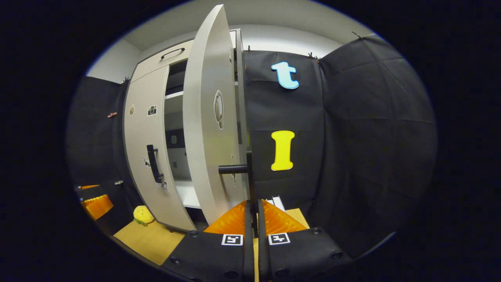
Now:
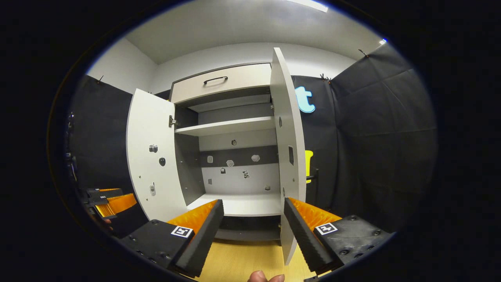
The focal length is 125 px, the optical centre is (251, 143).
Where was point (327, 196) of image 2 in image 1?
[310, 186]
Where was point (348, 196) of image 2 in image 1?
[335, 188]
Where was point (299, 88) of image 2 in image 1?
[282, 63]
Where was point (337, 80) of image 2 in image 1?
[326, 59]
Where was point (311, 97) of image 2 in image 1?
[295, 73]
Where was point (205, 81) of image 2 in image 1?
[162, 56]
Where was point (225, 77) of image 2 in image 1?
[182, 49]
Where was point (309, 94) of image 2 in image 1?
[293, 70]
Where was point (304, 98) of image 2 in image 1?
[287, 74]
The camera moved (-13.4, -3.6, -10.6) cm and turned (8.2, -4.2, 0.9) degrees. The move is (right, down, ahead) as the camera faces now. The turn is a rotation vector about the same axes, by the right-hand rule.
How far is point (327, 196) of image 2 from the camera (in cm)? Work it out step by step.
In image 1: (310, 186)
Lens distortion: too large to triangulate
Depth by eye ≈ 85.0 cm
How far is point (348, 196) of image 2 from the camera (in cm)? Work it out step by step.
In image 1: (335, 188)
Lens distortion: too large to triangulate
Depth by eye ≈ 66.1 cm
